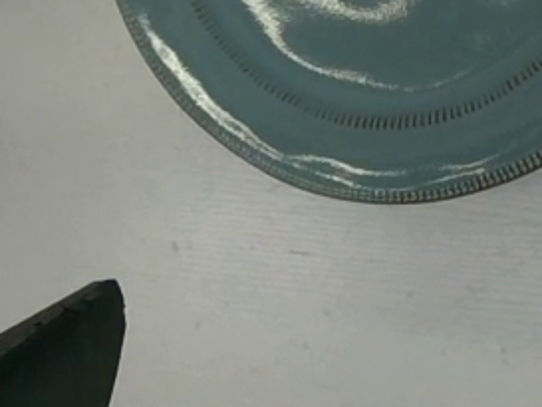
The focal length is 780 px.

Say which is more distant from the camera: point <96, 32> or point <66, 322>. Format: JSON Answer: {"estimate": "point <96, 32>"}
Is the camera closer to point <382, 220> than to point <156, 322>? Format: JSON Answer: {"estimate": true}
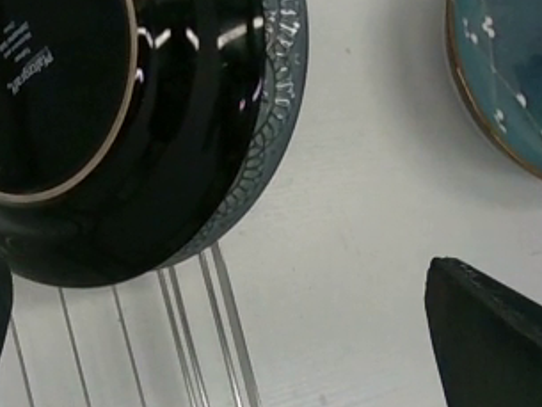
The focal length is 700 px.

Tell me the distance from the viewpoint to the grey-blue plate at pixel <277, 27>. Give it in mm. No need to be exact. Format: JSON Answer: {"estimate_mm": 273}
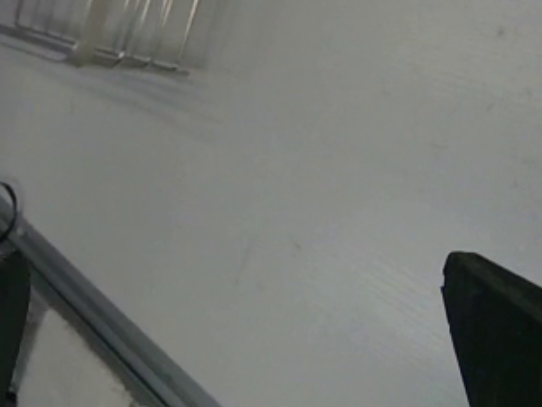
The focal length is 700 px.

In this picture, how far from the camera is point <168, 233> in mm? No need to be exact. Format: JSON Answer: {"estimate_mm": 504}
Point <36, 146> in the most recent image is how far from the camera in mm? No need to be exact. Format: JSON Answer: {"estimate_mm": 651}
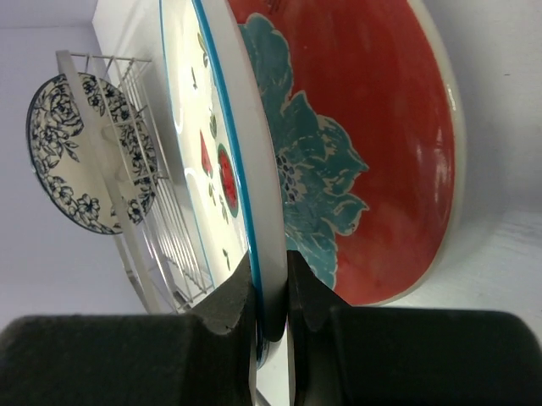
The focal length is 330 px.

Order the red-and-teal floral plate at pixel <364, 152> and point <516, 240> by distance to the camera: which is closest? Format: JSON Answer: {"estimate": "point <516, 240>"}
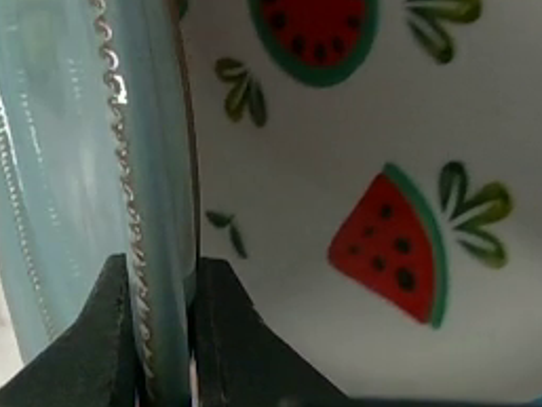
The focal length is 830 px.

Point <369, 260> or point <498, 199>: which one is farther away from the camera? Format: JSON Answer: {"estimate": "point <369, 260>"}
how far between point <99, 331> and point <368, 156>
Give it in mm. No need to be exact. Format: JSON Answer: {"estimate_mm": 99}
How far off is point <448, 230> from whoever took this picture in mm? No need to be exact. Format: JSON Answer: {"estimate_mm": 178}
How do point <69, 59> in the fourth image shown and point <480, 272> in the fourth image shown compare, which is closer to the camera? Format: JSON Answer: {"estimate": "point <480, 272> in the fourth image shown"}
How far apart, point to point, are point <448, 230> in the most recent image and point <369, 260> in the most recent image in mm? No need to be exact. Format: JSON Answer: {"estimate_mm": 26}
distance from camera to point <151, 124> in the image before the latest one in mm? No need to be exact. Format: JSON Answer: {"estimate_mm": 556}
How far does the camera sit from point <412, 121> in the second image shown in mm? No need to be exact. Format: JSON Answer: {"estimate_mm": 501}
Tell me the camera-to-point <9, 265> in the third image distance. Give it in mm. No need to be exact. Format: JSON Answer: {"estimate_mm": 138}
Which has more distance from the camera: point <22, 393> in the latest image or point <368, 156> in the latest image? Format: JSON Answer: {"estimate": "point <368, 156> in the latest image"}
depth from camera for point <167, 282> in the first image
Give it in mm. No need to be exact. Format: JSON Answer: {"estimate_mm": 375}
